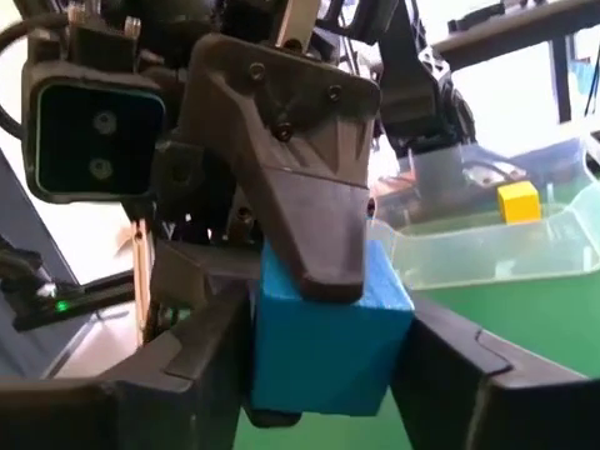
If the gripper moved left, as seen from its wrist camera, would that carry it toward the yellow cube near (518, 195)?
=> no
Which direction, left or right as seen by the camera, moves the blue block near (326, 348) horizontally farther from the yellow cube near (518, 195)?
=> left
